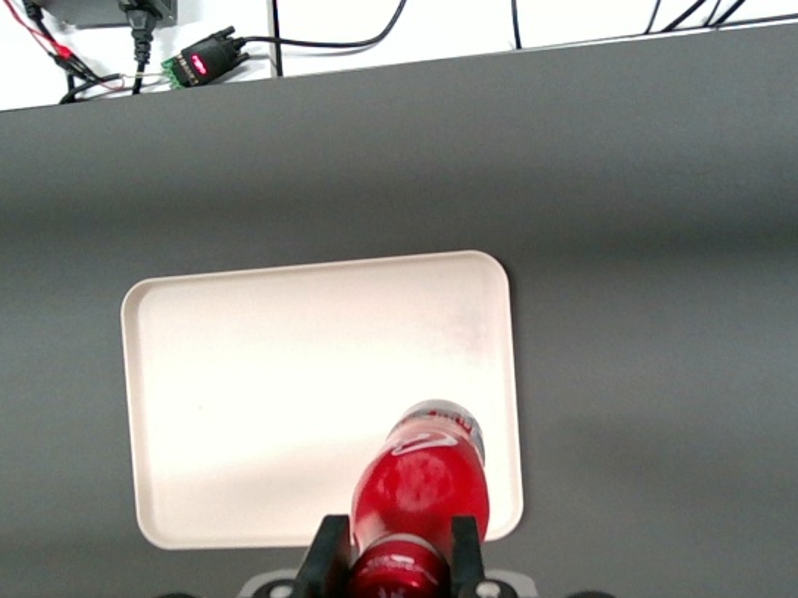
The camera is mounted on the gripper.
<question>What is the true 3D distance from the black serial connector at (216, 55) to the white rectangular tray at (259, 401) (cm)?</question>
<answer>33.8 cm</answer>
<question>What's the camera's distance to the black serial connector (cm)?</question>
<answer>54.3 cm</answer>
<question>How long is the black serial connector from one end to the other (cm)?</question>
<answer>8.3 cm</answer>
